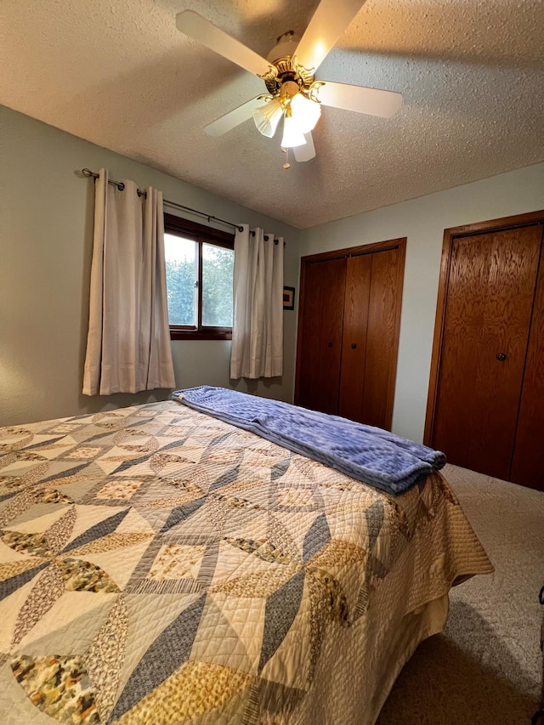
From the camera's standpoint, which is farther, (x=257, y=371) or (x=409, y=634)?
(x=257, y=371)

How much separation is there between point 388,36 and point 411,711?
8.32 ft

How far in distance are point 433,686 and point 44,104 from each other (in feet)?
11.0

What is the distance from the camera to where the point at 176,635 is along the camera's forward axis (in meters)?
0.45

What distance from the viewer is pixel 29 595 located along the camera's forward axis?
49 centimetres

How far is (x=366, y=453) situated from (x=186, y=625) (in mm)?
783

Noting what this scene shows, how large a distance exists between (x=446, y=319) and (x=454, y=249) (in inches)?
23.7

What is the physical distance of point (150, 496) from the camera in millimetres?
801

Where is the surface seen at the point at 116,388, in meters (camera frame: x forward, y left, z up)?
(2.30, 1.21, -0.21)

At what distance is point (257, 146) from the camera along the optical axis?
2033 mm

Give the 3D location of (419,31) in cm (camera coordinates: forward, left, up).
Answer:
(124, -62, 140)

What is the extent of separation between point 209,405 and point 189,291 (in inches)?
62.3

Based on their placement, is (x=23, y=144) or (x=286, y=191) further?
(x=286, y=191)

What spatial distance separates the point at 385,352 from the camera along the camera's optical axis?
3027 millimetres

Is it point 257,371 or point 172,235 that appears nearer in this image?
point 172,235

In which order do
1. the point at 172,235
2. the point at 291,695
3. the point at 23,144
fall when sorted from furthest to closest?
the point at 172,235 → the point at 23,144 → the point at 291,695

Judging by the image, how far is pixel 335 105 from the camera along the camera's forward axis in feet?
4.52

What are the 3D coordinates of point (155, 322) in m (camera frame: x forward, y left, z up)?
(2.50, 0.99, 0.34)

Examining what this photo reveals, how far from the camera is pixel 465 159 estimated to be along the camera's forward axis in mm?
2100

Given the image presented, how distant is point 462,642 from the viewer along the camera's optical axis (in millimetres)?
1139

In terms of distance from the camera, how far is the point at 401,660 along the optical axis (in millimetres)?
936

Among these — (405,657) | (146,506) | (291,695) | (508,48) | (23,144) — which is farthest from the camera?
(23,144)

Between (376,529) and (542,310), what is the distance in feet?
7.81
